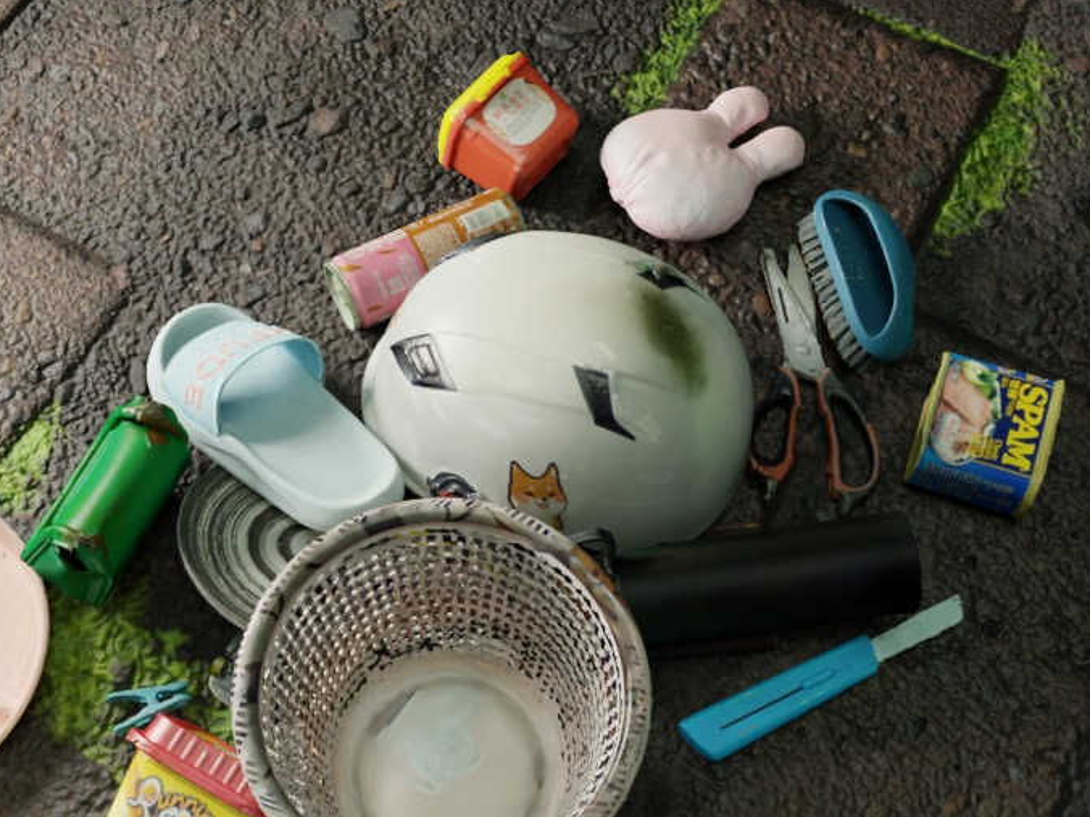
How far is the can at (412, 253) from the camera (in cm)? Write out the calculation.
Edge pixels: (332, 300), (519, 207)
Real size across the line of sight ≈ 15.5 cm
Apparent size = √((519 - 332)² + (300 - 207)²) = 209 px
Focal length ≈ 1480 px
Distance from the camera = focal length × real size / apparent size = 1480 × 15.5 / 209 = 109.8 cm
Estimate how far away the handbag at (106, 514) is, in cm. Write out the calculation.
Edge pixels: (169, 410), (54, 585)
Real size across the line of sight ≈ 14.0 cm
Apparent size = √((169 - 54)² + (585 - 410)²) = 209 px
Distance from the camera = focal length × real size / apparent size = 1480 × 14.0 / 209 = 99.1 cm
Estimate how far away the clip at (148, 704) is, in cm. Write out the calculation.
Edge pixels: (106, 701), (188, 683)
Real size across the line of sight ≈ 5.6 cm
Apparent size = √((188 - 106)² + (701 - 683)²) = 84 px
Distance from the camera = focal length × real size / apparent size = 1480 × 5.6 / 84 = 98.7 cm
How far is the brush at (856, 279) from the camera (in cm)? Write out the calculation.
Edge pixels: (834, 189), (890, 362)
Real size across the line of sight ≈ 13.2 cm
Apparent size = √((890 - 834)² + (362 - 189)²) = 182 px
Distance from the camera = focal length × real size / apparent size = 1480 × 13.2 / 182 = 107.3 cm
